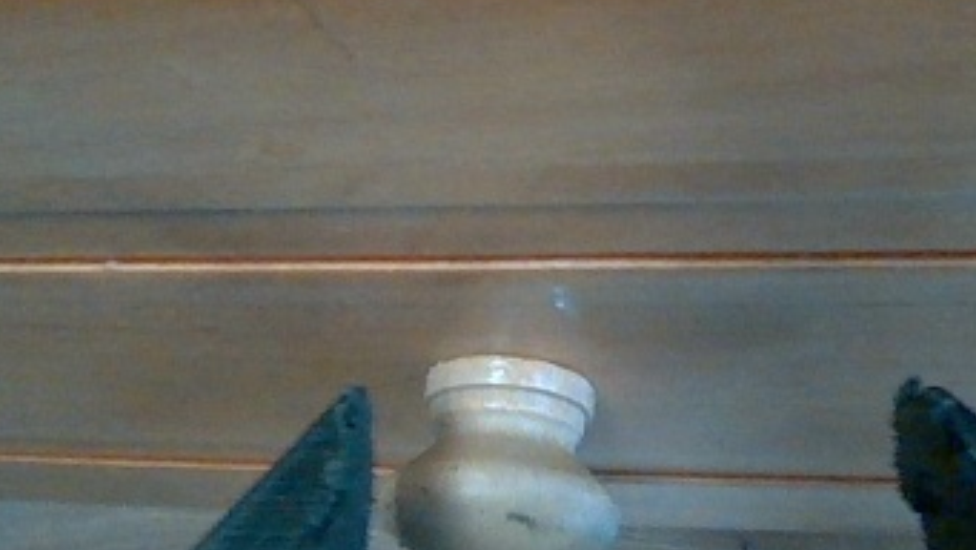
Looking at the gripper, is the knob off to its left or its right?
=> Easy: left.
